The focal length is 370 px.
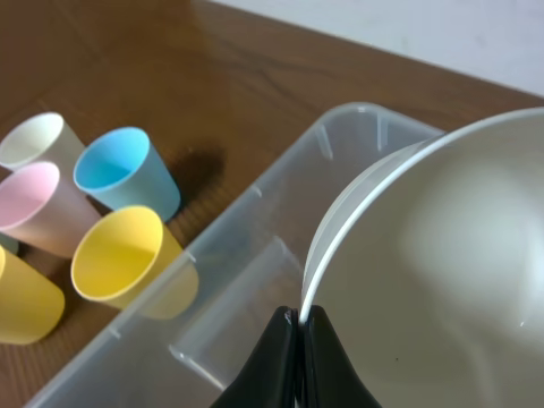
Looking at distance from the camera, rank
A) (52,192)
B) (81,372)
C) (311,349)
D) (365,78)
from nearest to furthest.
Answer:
(311,349) → (81,372) → (52,192) → (365,78)

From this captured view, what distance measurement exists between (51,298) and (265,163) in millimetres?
247

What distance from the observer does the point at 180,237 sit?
1.285 ft

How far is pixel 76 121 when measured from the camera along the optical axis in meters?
0.597

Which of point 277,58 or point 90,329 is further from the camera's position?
point 277,58

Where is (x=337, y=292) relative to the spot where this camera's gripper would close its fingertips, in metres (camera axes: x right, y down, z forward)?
(0.016, -0.004, 0.029)

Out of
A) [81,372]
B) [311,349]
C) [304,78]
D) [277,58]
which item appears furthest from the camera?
[277,58]

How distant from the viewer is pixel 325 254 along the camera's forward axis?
8.8 centimetres

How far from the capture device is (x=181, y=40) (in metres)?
0.659

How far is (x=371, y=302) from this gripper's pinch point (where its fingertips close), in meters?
0.046

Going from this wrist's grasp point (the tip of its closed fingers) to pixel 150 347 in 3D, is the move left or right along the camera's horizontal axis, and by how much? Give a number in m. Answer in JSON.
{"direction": "left", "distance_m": 0.069}

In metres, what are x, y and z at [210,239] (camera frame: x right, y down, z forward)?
(-0.032, 0.019, 0.197)

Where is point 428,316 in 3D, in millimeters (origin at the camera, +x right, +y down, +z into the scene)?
(60, 43, 136)

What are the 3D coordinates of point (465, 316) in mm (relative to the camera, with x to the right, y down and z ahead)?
(74, 43, 136)

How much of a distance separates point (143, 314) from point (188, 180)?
0.885 ft

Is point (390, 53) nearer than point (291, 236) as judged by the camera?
No

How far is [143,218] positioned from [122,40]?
1.874 feet

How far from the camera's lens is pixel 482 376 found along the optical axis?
0.132 metres

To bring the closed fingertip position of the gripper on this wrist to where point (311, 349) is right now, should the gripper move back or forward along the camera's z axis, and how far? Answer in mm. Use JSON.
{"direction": "back", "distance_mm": 23}

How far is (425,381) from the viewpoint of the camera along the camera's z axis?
0.133 meters

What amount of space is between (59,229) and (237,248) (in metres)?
0.227

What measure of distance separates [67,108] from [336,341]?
689mm

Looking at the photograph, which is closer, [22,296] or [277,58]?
[22,296]

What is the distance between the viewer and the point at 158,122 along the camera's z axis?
0.528m

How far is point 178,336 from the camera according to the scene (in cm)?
20.7

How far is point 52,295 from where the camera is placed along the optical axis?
0.354 metres

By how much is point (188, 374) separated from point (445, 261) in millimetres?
169
